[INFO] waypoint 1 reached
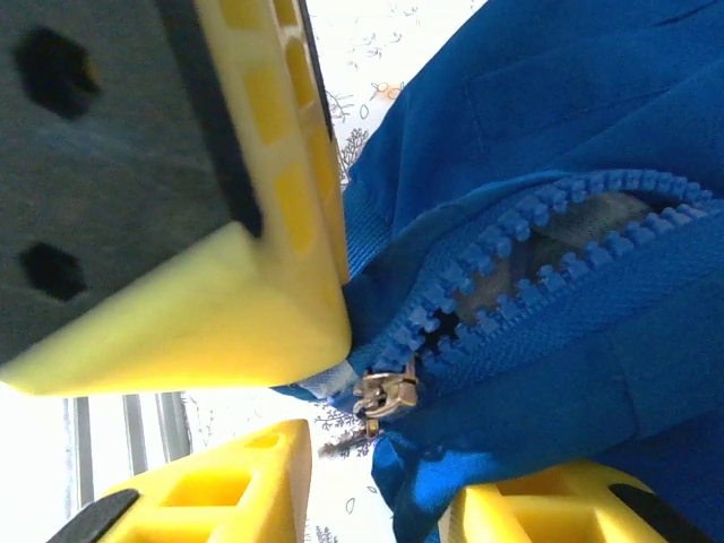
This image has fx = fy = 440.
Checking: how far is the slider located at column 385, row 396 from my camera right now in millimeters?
~67 millimetres

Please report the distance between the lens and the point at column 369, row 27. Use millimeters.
~247 millimetres

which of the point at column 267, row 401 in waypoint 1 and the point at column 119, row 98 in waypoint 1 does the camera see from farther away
the point at column 267, row 401 in waypoint 1

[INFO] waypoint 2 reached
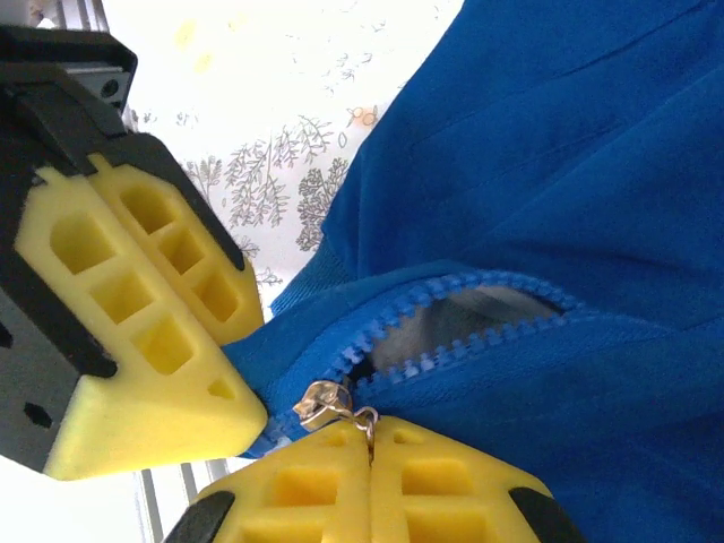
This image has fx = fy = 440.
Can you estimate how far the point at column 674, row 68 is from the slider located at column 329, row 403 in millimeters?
~145 millimetres

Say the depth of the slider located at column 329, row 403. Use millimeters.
~88 millimetres

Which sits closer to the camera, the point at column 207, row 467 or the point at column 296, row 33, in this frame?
the point at column 207, row 467

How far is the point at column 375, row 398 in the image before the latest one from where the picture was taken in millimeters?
~67 millimetres

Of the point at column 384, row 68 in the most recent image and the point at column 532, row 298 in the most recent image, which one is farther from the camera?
the point at column 384, row 68 in the most recent image

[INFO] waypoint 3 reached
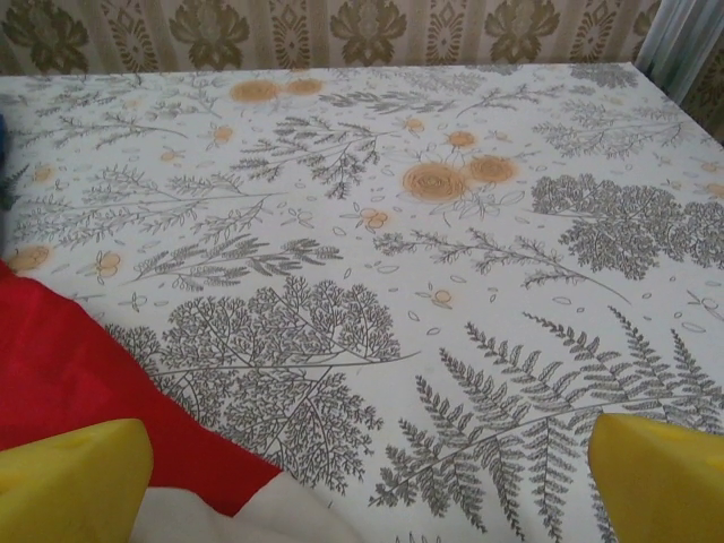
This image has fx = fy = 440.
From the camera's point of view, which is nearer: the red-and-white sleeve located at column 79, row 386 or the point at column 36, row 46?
the red-and-white sleeve located at column 79, row 386

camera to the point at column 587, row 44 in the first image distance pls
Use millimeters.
~139 millimetres

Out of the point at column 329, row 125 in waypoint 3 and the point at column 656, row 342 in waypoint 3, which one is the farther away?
the point at column 329, row 125 in waypoint 3

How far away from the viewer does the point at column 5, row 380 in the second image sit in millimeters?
~73 millimetres

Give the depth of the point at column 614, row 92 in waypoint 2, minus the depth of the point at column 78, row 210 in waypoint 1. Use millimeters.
106 millimetres

